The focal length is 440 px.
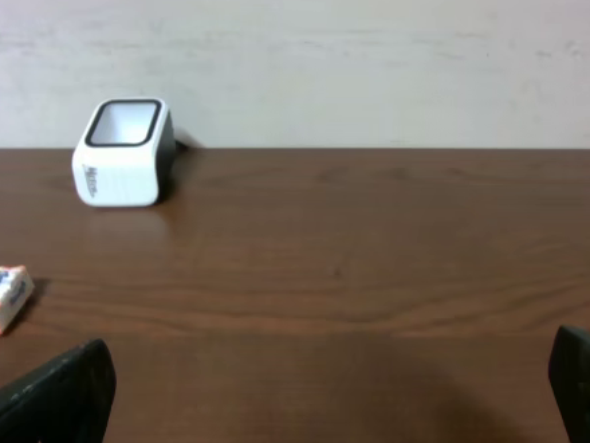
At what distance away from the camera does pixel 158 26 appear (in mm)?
527

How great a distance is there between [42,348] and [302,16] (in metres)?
0.424

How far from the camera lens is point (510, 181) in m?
0.502

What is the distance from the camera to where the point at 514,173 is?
521mm

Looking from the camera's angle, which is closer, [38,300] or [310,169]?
[38,300]

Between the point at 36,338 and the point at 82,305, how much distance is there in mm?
39

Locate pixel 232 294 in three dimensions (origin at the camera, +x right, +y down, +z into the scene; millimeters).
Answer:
(-50, 59, 360)

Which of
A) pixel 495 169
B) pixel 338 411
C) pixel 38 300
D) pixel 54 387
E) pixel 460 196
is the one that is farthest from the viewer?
pixel 495 169

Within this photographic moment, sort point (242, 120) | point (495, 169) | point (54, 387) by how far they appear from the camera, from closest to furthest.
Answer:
point (54, 387) → point (495, 169) → point (242, 120)

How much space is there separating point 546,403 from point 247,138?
45.9cm

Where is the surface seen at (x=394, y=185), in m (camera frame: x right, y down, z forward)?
(0.118, -0.042, 0.505)

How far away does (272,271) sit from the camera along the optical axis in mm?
383

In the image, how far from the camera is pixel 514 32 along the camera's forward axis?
0.496 m

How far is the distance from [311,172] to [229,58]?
0.174 meters

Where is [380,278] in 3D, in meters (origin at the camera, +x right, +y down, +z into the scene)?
(0.073, 0.048, 0.368)

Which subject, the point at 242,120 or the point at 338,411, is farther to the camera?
the point at 242,120

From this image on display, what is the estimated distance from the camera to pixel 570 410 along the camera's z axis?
0.081m

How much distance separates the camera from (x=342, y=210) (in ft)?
1.518

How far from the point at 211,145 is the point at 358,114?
205mm

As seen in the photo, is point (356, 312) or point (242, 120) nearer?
point (356, 312)

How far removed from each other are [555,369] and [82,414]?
0.097m

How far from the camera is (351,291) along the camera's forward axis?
35.7 cm

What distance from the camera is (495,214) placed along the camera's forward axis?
0.447 meters
